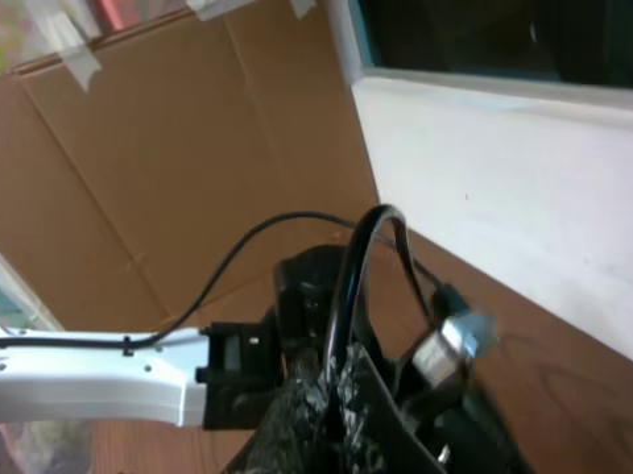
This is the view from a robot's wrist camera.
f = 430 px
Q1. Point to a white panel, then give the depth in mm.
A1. 592,198, 552 millimeters

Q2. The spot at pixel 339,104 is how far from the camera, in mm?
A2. Somewhere near 1008 millimeters.

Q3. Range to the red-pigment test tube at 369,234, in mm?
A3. I can't find the red-pigment test tube in this picture.

